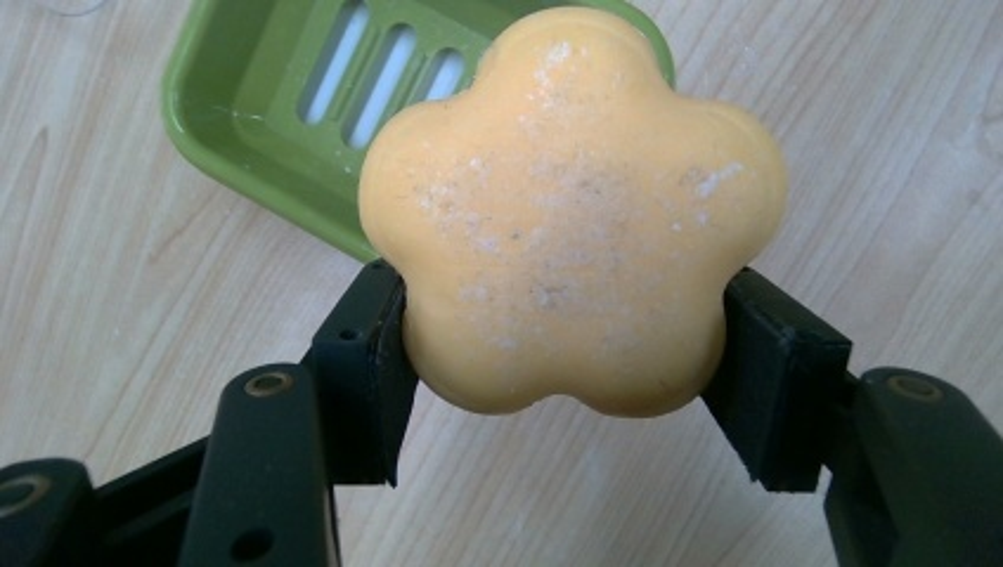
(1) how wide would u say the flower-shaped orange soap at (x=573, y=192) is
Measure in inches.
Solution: 2.4
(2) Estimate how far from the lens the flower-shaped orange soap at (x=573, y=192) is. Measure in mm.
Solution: 70
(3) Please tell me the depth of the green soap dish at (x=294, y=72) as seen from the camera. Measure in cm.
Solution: 15.5
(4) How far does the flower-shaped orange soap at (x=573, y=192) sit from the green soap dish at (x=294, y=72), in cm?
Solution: 12.3
